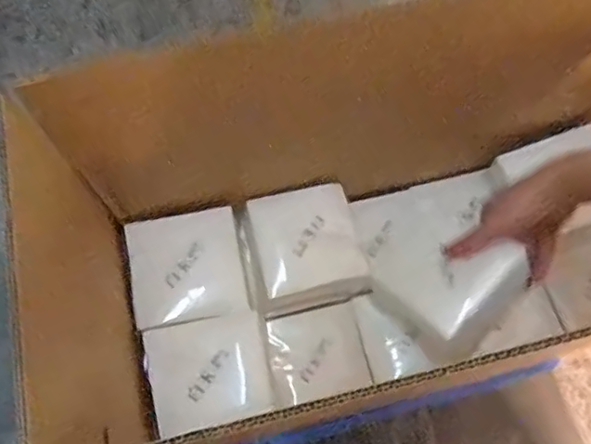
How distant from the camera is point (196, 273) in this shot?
590mm

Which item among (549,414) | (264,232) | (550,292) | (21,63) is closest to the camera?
(264,232)

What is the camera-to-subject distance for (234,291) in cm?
59.2

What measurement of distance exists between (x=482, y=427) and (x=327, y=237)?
0.56m

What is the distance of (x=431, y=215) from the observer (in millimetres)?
745

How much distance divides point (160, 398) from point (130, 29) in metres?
0.97

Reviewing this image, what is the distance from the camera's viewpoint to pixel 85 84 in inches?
24.88

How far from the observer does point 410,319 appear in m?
0.63

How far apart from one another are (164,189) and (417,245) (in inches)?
13.24

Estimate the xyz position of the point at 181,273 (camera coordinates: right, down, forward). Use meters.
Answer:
(-0.119, 0.054, 0.588)

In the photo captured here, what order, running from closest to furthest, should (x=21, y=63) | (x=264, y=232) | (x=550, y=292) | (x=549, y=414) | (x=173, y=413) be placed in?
(x=173, y=413) < (x=264, y=232) < (x=550, y=292) < (x=549, y=414) < (x=21, y=63)

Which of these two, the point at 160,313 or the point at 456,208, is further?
the point at 456,208

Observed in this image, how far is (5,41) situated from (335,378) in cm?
104.8

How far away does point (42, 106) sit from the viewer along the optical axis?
1.968 ft

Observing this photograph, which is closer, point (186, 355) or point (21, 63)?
point (186, 355)

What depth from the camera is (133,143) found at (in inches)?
25.97

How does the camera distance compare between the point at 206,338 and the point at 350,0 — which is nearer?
the point at 206,338

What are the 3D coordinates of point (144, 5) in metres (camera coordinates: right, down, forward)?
(-0.336, -0.482, 1.253)

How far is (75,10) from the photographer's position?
48.49 inches

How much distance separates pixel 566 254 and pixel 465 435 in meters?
0.43

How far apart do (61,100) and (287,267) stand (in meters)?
0.31

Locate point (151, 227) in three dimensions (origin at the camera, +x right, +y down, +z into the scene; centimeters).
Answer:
(-15.5, 0.6, 60.8)

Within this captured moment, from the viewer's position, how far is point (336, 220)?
0.64 m
